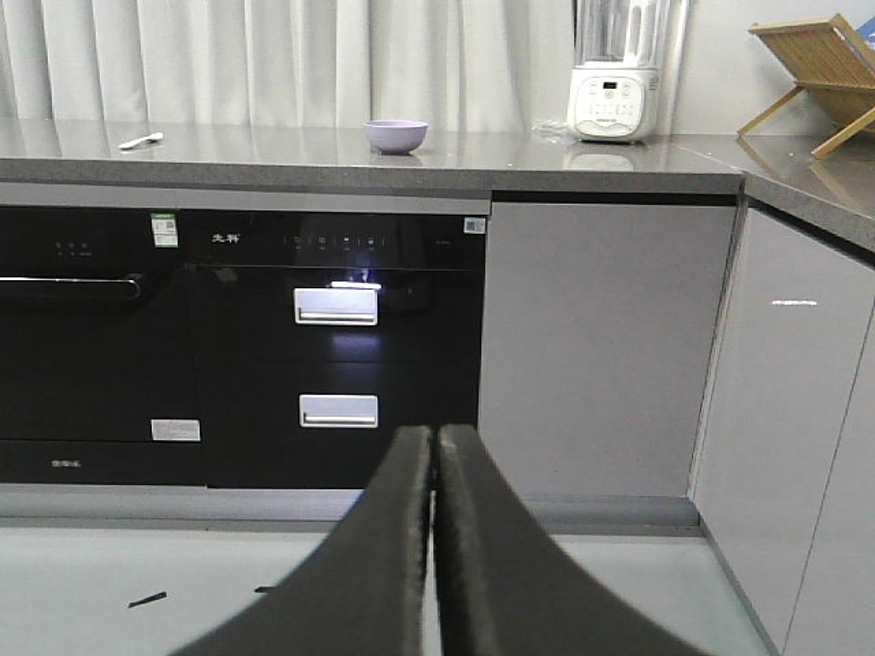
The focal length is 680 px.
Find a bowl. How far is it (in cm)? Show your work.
Location: (394, 134)
Opposite edges: (367, 138), (424, 138)
Apparent size = 424 - 367 = 57 px
Physical size ≈ 11.4 cm
Distance from the camera = focal length × physical size / apparent size = 680 × 11.4 / 57 = 136.0 cm
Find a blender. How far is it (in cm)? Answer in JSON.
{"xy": [622, 70], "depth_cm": 151.6}
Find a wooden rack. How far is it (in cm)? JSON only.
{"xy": [814, 62], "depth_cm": 151.0}
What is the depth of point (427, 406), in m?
1.423
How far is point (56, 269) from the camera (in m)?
1.311
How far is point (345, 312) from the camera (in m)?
1.346
